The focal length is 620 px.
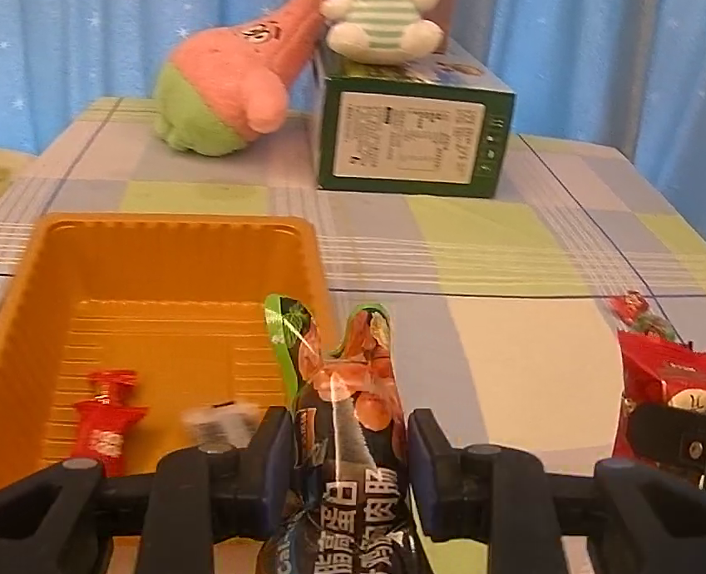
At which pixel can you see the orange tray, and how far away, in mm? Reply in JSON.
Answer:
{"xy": [153, 243], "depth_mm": 461}

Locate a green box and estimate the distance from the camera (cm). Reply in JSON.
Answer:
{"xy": [412, 140], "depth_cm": 64.7}

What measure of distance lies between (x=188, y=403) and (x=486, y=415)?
207mm

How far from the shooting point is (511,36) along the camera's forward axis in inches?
36.77

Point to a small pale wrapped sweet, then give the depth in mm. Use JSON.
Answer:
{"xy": [220, 423], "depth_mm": 364}

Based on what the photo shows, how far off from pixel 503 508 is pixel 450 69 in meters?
0.656

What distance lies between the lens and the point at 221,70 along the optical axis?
65.0 centimetres

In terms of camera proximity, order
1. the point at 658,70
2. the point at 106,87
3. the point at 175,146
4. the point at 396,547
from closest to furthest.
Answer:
the point at 396,547, the point at 175,146, the point at 658,70, the point at 106,87

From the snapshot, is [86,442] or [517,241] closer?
[86,442]

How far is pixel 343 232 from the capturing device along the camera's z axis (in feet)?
1.971

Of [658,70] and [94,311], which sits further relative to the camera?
[658,70]

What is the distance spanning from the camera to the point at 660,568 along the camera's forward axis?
62mm

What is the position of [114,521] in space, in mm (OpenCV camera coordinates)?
(-38, 38, 89)

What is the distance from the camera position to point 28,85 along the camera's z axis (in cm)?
112.8

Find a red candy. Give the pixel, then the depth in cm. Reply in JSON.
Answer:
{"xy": [110, 423], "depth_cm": 34.2}

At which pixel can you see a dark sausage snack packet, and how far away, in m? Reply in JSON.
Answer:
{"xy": [344, 410], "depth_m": 0.148}

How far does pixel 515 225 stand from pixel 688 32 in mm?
533

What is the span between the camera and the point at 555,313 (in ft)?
1.761

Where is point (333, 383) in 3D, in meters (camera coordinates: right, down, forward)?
(-0.005, 0.024, 0.154)

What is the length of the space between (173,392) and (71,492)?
338 millimetres

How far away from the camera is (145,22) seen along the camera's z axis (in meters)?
0.958

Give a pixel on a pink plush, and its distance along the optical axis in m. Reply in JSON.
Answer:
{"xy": [236, 81], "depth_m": 0.648}

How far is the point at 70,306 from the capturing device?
45.0 cm
